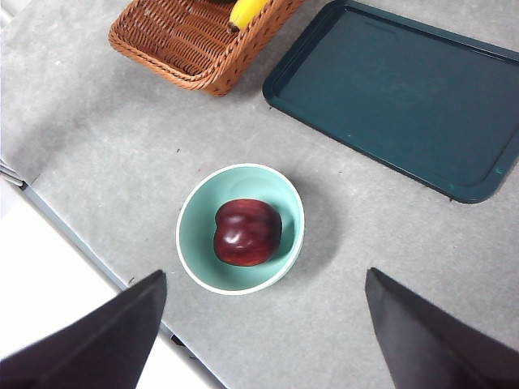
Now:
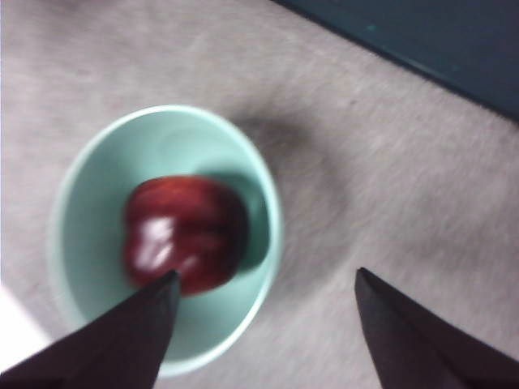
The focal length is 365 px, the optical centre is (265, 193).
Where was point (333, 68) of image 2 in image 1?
[330, 154]
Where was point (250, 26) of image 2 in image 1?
[284, 131]
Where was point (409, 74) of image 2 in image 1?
[369, 158]
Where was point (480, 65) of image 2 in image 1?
[404, 155]
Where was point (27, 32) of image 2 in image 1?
[142, 125]
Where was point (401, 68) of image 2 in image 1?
[365, 156]
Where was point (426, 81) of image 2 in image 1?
[378, 163]
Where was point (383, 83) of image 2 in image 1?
[356, 162]
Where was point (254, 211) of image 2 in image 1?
[284, 226]
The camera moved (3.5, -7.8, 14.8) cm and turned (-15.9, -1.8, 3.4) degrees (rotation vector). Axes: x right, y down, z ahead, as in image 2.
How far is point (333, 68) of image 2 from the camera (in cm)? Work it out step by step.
Match in image 1: (330, 154)
Lens distortion: small
Without the rotation = (330, 154) rotated by (15.9, 1.8, -3.4) degrees = (341, 40)
Parallax in y = 40 - 68 = -28 px
Pixels from centre = 40 - 193 = -153 px
Depth = (focal length × move down - pixels from centre × move ahead) / parallax = (365 × (-7.8) - (-153) × 14.8) / (-28) = (-2847 - (-2264.4)) / (-28) = -582.6 / (-28) = 20.8 cm
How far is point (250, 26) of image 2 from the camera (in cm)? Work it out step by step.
Match in image 1: (284, 131)
Lens distortion: small
Without the rotation = (284, 131) rotated by (15.9, 1.8, -3.4) degrees = (291, 17)
Parallax in x = 291 - 250 = 41 px
Pixels from centre = 291 - 265 = 26 px
Depth = (focal length × move right - pixels from centre × move ahead) / parallax = (365 × 3.5 - 26 × 14.8) / 41 = (1277.5 - 384.8) / 41 = 892.7 / 41 = 21.8 cm
